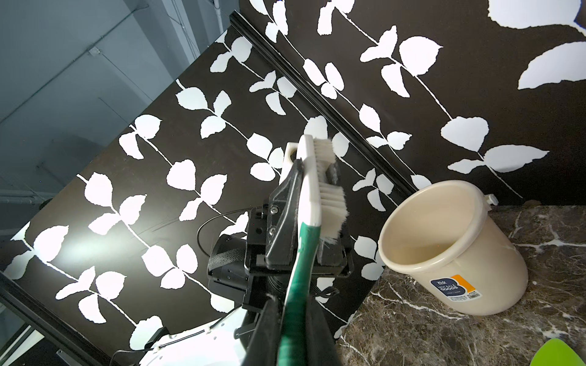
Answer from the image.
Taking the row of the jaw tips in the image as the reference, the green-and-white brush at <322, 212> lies above it.
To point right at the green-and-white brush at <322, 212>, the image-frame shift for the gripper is up.
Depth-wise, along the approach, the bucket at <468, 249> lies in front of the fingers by 7 in.
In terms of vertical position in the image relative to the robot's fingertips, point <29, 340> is further down.
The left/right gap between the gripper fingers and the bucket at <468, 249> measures 11 in to the right.
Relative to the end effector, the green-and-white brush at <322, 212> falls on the right.
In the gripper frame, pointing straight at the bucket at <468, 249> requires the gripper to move down.
